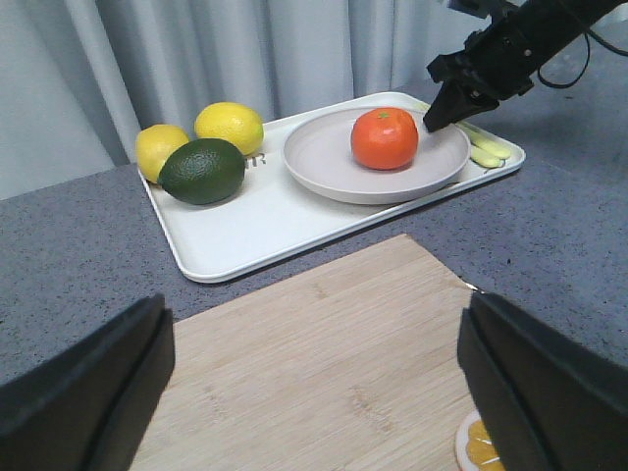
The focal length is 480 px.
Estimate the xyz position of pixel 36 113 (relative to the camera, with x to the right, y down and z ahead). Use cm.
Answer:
(-30.2, -11.1, 53.1)

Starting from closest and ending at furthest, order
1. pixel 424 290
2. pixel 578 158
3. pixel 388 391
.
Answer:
pixel 388 391
pixel 424 290
pixel 578 158

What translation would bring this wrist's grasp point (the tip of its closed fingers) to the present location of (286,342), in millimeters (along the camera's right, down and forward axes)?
(-19, 53, 211)

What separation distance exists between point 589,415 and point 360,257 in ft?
1.082

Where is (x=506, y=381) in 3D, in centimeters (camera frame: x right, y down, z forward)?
(3.8, 3.3, 9.6)

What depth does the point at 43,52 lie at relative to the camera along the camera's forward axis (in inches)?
20.08

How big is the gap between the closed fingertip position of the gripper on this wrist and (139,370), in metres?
0.039

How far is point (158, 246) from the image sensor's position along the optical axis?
45.5 cm

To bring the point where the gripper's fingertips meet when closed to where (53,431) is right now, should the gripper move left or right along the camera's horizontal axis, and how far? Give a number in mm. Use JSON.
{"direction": "left", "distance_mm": 38}

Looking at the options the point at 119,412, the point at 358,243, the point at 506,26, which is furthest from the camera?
the point at 506,26

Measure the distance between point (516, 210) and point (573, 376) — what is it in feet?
1.366

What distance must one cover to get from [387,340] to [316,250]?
128 millimetres

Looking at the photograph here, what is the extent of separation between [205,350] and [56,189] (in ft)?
1.138

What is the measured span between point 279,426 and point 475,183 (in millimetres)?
323

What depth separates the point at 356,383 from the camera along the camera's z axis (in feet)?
0.975

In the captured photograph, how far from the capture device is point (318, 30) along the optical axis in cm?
65.3

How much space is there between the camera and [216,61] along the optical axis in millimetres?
635

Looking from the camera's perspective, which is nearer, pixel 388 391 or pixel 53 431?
pixel 53 431

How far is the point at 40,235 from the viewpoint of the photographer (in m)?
0.489

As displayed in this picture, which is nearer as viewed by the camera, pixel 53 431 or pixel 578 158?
pixel 53 431

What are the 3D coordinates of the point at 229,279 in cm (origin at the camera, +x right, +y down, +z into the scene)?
(-7.2, 5.4, 41.0)

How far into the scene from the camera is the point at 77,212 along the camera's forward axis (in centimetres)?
51.8

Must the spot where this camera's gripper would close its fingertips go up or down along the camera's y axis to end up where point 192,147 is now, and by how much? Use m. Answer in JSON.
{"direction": "up", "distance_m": 0.101}

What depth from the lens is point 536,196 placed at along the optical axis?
1.566ft

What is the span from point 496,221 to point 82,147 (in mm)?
466

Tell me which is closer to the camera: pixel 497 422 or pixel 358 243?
pixel 497 422

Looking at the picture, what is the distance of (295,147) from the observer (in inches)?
23.17
